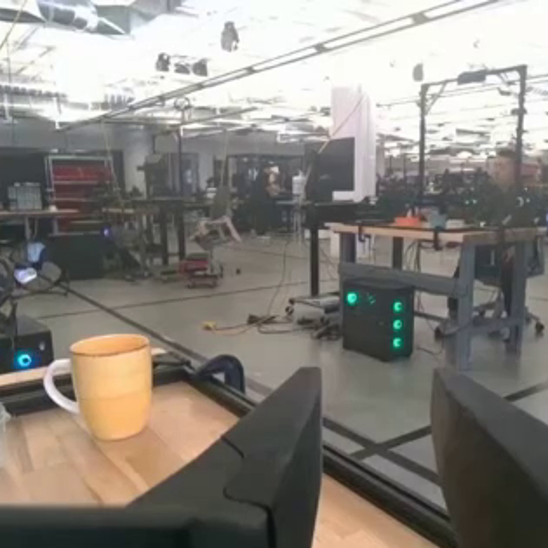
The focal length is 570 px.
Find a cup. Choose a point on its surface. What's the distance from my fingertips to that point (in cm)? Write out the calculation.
Where the fingertips would meet: pixel (376, 407), depth ≈ 10.9 cm
Cup: pixel (108, 364), depth ≈ 59.5 cm
Forward = object depth - fingertip depth = 59.5 - 10.9 = 48.6 cm
Right of the fingertips ≈ -23.5 cm
Down from the fingertips ≈ 3.8 cm
Total distance = √(forward² + right² + down²) = √(48.6² + (-23.5)² + 3.8²) = 54.1 cm
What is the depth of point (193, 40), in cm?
516.0
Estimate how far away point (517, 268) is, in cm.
378.0
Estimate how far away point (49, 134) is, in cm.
499.5
